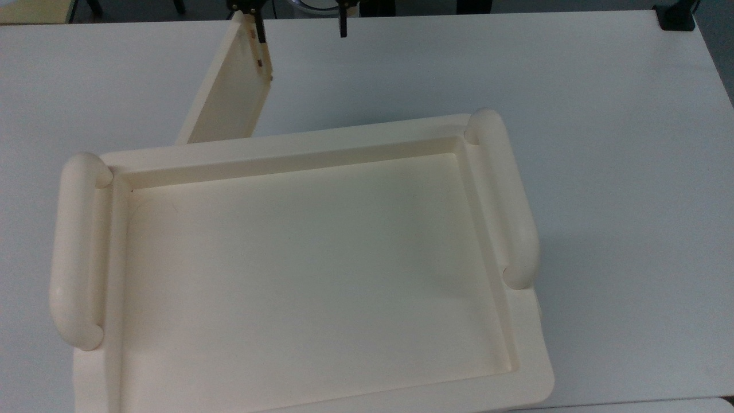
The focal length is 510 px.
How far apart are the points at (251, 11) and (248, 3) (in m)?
0.008
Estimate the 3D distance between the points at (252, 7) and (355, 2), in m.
0.11
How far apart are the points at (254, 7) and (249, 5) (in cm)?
0.6
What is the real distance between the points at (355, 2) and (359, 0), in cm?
0.8
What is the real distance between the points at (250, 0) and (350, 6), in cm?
10.6
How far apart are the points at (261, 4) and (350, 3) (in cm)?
9.5
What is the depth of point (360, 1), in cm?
55.2
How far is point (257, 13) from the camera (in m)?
0.55
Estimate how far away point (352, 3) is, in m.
0.56
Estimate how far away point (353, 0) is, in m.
0.56
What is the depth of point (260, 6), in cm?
54.2
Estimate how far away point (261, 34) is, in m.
0.57
